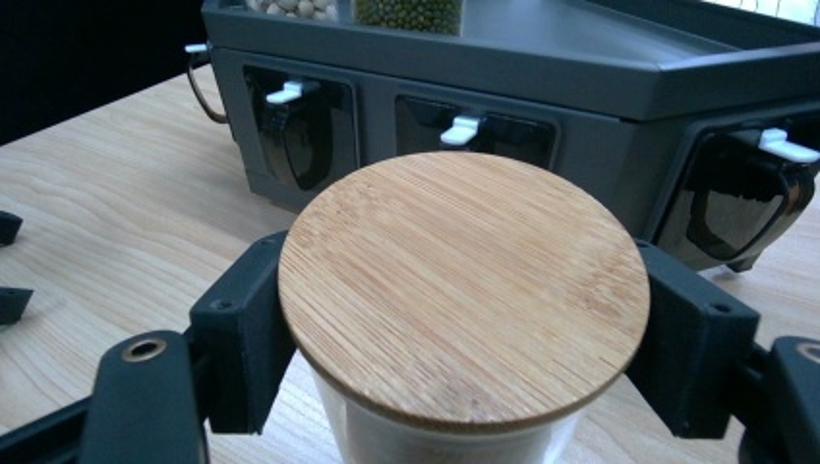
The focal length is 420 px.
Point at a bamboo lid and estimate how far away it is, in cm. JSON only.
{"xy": [465, 287], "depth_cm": 6.1}
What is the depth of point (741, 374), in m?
0.064
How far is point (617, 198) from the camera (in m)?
0.193
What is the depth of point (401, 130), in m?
0.222
